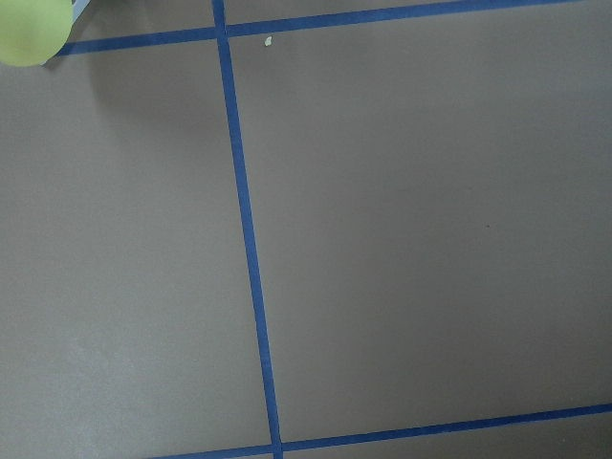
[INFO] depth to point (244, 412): 44.3 cm.
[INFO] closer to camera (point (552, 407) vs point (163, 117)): Point (163, 117).
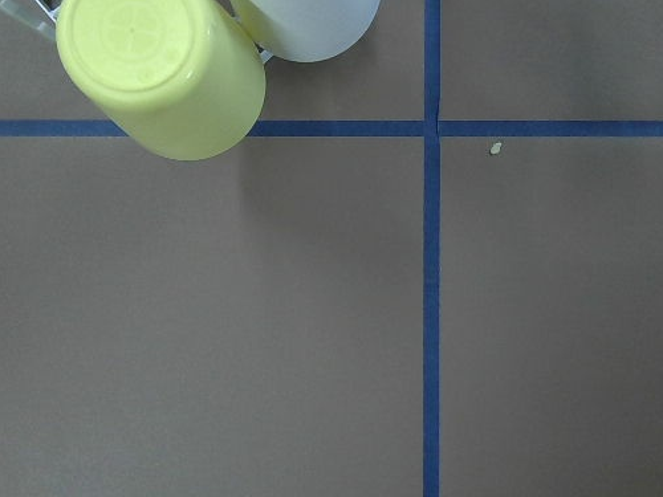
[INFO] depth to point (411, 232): 37.7 cm.
